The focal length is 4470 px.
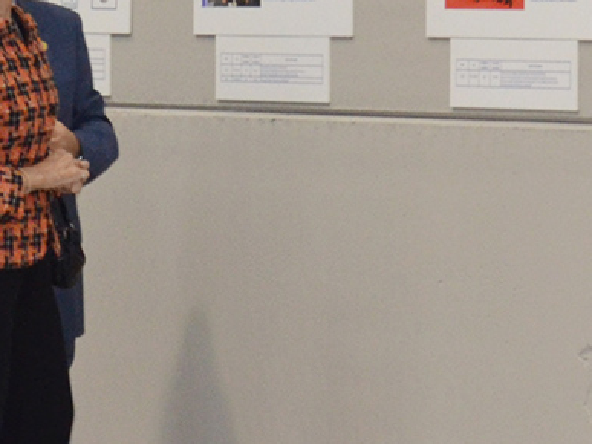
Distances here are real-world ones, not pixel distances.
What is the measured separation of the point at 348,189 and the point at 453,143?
1.49 feet

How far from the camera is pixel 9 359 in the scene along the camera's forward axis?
985cm

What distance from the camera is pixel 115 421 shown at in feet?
38.6

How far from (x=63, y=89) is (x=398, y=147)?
32.0 inches

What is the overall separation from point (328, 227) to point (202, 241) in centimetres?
58

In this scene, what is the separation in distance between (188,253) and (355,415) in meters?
0.84

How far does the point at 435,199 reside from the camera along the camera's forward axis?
414 inches

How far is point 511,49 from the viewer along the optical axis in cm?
1023

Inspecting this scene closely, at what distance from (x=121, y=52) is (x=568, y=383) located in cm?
207

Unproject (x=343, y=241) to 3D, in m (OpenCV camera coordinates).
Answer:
(0.11, 0.05, 10.84)

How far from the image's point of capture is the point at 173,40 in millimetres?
11469

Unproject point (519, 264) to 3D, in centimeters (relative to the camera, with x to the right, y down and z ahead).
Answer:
(51, 10, 1025)

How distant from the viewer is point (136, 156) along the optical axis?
458 inches

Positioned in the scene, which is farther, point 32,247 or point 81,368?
point 81,368

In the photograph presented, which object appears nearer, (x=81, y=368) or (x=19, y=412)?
(x=19, y=412)

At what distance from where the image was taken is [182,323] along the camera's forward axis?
37.6 ft

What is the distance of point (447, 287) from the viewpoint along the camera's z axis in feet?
34.4

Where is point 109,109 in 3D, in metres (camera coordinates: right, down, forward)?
(-0.49, -0.29, 11.70)

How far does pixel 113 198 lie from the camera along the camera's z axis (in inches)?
462

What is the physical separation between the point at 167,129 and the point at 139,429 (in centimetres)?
80
